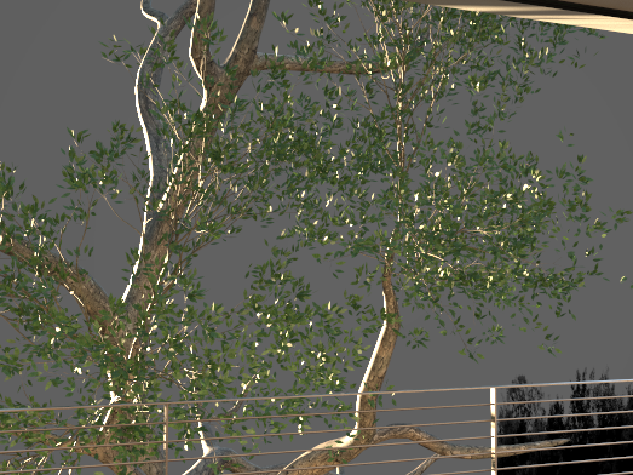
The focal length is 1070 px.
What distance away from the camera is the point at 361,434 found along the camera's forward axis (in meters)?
11.2

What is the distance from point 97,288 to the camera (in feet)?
41.9

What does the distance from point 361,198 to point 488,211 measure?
1512mm

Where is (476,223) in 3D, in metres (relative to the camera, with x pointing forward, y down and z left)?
(8.20, -0.11, -1.23)

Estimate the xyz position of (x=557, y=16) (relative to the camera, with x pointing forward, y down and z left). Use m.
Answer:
(5.04, -1.07, -1.15)

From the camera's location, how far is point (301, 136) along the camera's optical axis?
832 centimetres

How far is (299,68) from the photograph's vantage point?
12983mm

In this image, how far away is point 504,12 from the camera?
513cm

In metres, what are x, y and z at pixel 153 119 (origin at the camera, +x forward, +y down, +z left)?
(14.54, -1.55, 2.11)

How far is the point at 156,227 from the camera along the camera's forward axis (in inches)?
518

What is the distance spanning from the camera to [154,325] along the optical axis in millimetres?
8557

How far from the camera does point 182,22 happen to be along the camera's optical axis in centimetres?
1540

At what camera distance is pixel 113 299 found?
7060 millimetres
